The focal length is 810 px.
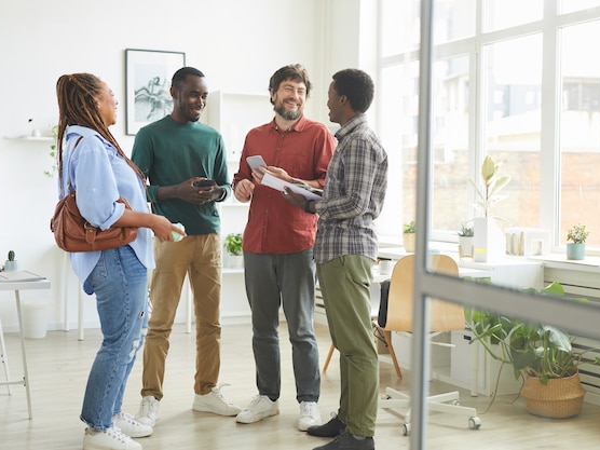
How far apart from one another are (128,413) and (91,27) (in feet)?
12.3

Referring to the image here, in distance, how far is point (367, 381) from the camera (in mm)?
3363

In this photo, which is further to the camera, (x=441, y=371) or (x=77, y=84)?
(x=77, y=84)

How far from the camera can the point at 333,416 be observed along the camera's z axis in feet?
12.6

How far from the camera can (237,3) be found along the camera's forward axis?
7173mm

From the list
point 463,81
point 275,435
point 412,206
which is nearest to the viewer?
point 463,81

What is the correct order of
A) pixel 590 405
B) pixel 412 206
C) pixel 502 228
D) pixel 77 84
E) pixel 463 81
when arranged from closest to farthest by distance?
pixel 590 405
pixel 463 81
pixel 502 228
pixel 77 84
pixel 412 206

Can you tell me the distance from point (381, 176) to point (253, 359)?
2455mm

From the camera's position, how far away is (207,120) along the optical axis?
7.22 metres

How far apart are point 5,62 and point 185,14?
60.5 inches

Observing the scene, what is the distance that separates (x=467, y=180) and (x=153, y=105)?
5591mm

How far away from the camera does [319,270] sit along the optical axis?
342 centimetres

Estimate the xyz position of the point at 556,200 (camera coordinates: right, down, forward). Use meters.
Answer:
(0.59, -0.06, 1.88)

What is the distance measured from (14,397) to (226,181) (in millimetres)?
1628

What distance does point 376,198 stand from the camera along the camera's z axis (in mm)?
3365

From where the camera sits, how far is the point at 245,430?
12.4ft

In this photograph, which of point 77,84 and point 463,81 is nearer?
point 463,81

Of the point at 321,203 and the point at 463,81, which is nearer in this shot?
the point at 463,81

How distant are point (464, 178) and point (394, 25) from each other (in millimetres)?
5498

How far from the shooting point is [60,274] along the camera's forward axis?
662 cm

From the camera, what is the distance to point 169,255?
3.85m

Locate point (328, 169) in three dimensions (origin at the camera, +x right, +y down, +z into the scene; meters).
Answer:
(0.12, -0.23, 3.41)

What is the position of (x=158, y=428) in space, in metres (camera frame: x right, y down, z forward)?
(-0.66, 0.95, 3.80)
